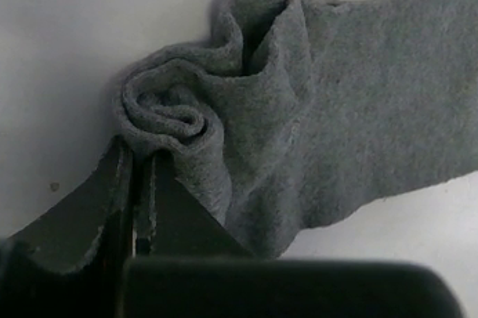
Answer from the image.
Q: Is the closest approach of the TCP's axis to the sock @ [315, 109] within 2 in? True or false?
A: False
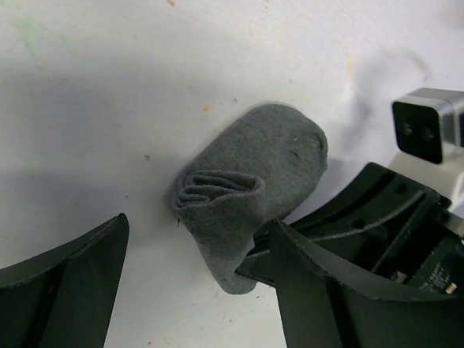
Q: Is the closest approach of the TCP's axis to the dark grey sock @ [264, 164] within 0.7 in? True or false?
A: False
